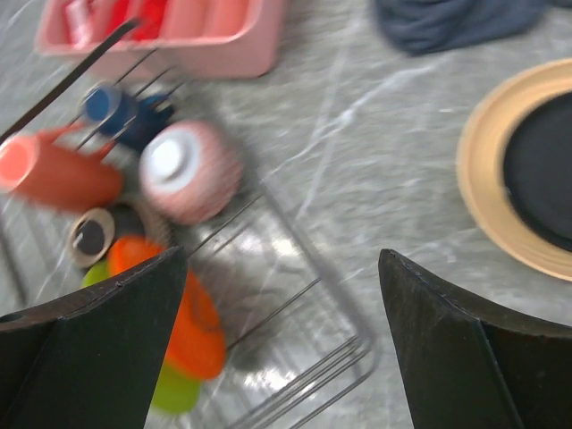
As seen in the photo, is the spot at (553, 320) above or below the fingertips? below
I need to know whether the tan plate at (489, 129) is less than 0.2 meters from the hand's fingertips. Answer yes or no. no
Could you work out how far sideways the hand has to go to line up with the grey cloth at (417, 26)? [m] right 0.134 meters
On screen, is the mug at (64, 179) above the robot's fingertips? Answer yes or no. yes
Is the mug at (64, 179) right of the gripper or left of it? left
